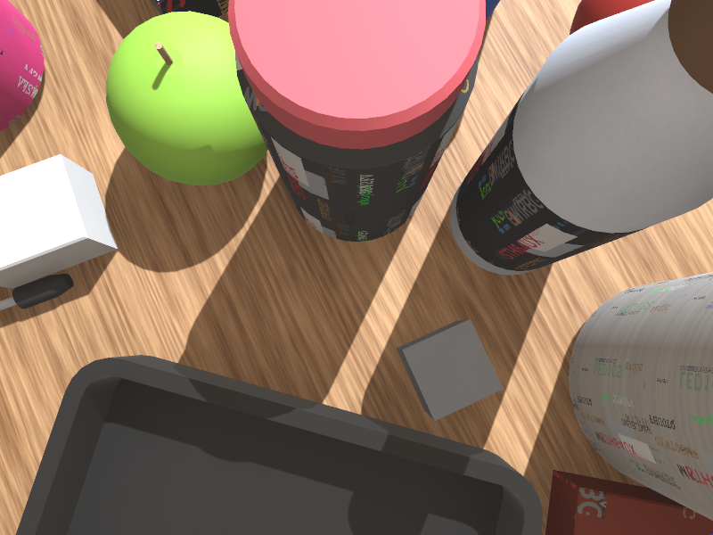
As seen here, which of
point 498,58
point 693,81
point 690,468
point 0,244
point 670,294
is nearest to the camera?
point 693,81

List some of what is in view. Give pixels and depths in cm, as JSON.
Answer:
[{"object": "cube", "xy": [449, 368], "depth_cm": 19.8}]

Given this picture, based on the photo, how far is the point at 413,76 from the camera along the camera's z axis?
112 mm

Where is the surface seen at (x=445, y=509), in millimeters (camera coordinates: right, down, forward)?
(38, 105, 216)

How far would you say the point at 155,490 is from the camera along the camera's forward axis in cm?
21.7

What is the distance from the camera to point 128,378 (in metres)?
0.197

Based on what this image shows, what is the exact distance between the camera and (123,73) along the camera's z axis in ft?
0.601

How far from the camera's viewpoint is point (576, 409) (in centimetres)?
21.7

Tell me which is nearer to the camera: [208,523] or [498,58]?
[208,523]

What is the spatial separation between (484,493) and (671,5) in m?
0.193

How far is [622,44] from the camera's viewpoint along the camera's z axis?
105 millimetres

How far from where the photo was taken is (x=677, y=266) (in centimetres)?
23.4

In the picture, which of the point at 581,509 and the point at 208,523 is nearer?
the point at 581,509

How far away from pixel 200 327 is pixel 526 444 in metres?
0.156

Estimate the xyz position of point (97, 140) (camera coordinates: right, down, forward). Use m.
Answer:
(-0.125, -0.061, 0.242)

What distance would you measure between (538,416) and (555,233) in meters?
0.109

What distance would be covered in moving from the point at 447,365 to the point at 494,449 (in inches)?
2.17

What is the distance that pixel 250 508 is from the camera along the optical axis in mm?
216
